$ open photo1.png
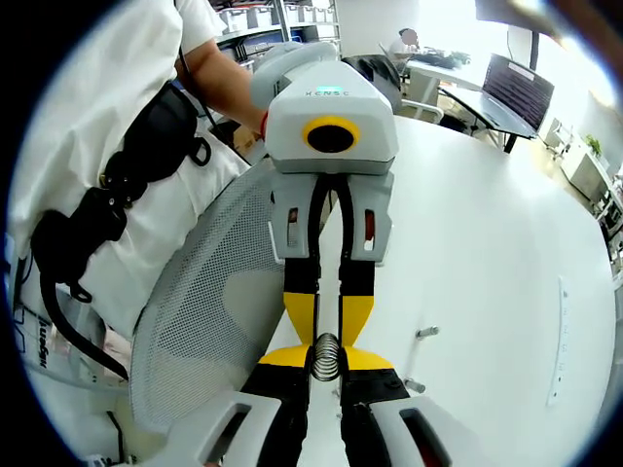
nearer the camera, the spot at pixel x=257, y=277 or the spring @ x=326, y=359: spring @ x=326, y=359
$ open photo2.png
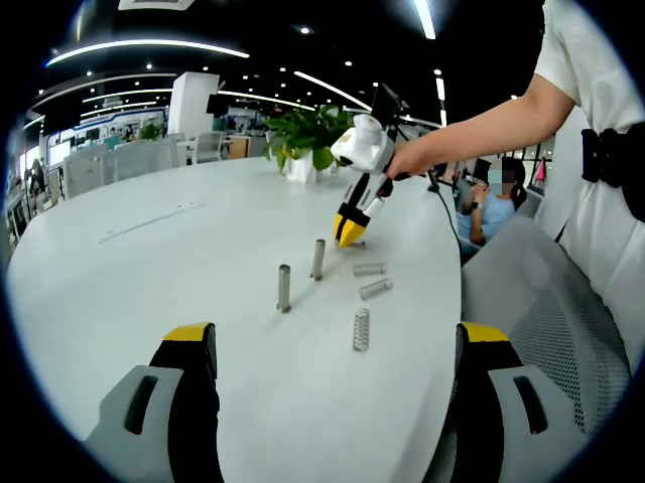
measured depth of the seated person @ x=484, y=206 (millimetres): 988
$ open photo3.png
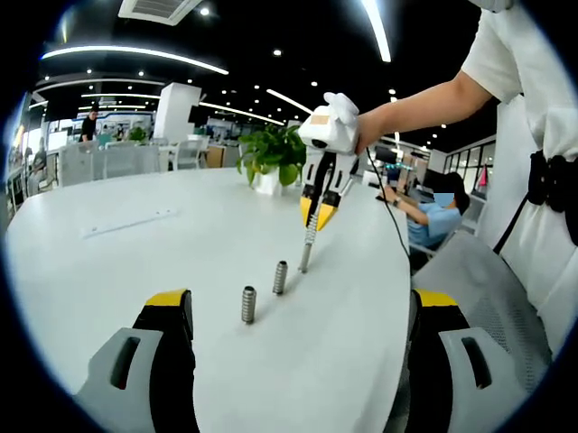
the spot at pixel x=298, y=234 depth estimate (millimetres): 481
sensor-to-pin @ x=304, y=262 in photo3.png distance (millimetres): 326
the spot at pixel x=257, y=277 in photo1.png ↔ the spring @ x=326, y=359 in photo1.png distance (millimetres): 223
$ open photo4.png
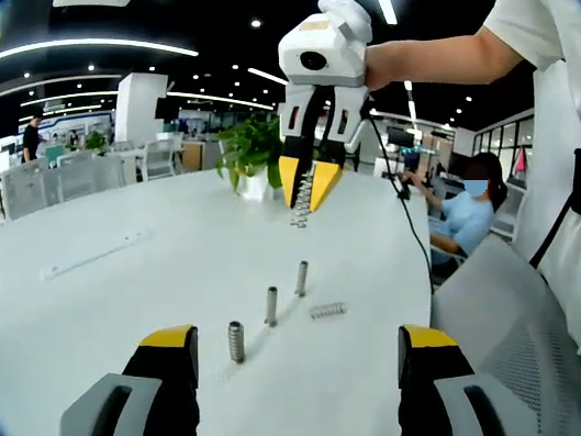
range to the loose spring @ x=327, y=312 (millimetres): 311
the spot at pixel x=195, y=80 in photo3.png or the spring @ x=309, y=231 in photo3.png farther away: spot at pixel x=195, y=80 in photo3.png
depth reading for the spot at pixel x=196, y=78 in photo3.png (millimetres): 3939
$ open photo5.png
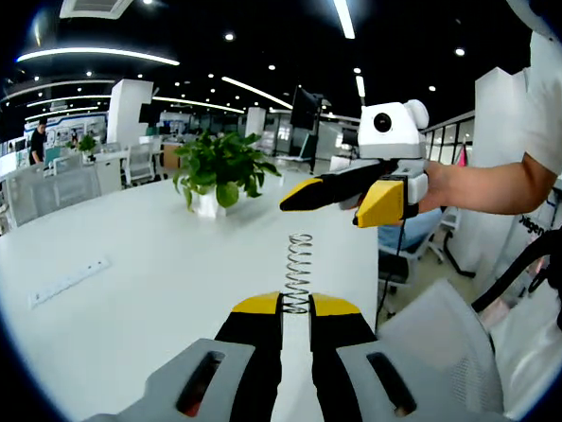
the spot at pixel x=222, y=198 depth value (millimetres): 603
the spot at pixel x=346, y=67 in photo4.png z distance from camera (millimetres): 162
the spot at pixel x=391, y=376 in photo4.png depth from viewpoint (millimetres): 205
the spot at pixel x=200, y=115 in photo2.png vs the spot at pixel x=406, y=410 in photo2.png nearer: spot at pixel x=406, y=410 in photo2.png
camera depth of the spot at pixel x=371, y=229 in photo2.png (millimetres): 476
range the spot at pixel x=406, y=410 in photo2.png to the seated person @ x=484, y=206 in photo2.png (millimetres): 1223
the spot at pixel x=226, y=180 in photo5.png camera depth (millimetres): 599
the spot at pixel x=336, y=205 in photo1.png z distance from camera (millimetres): 382
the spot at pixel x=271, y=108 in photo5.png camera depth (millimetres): 5652
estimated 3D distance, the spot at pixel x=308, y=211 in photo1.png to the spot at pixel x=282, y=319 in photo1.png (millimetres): 214
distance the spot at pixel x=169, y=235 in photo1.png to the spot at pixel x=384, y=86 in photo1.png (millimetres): 1210
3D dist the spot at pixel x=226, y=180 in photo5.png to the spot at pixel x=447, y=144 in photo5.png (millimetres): 5658
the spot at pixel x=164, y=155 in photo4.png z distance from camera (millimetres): 2750
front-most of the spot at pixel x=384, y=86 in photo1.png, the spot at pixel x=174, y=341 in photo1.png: spot at pixel x=174, y=341 in photo1.png
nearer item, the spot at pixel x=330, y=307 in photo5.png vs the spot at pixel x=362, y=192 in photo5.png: spot at pixel x=330, y=307 in photo5.png
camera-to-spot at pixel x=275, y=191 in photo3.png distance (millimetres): 779
